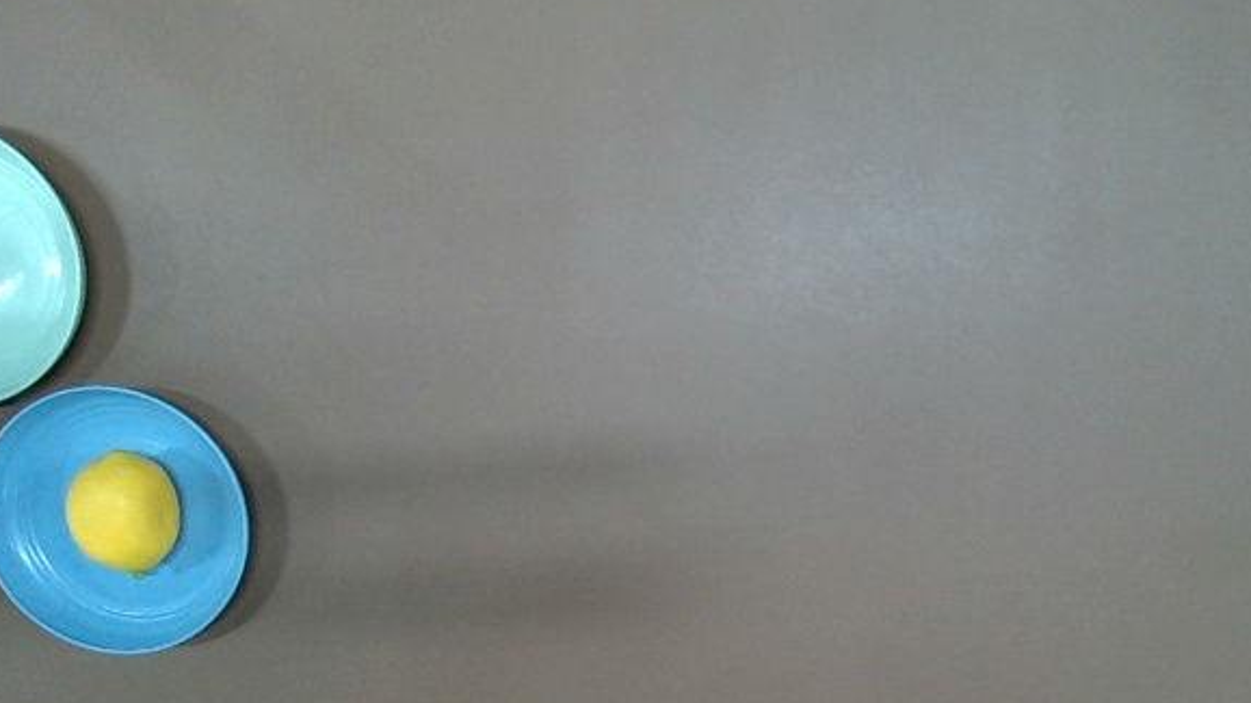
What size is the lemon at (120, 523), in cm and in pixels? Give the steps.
Actual span ≈ 7.7 cm
Endpoints: (106, 566), (142, 457)
Apparent span = √((142 − 106)² + (566 − 457)²) = 115 px
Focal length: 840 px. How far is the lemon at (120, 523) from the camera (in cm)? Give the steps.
Distance from the camera = focal length × actual span / apparent span = 840 × 7.7 / 115 = 56.2 cm
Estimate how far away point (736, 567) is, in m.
0.61
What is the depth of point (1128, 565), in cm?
59.8
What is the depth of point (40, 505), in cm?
60.8
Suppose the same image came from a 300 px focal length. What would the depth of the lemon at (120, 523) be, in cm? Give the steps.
Distance from the camera = focal length × actual span / apparent span = 300 × 7.7 / 115 = 20.1 cm
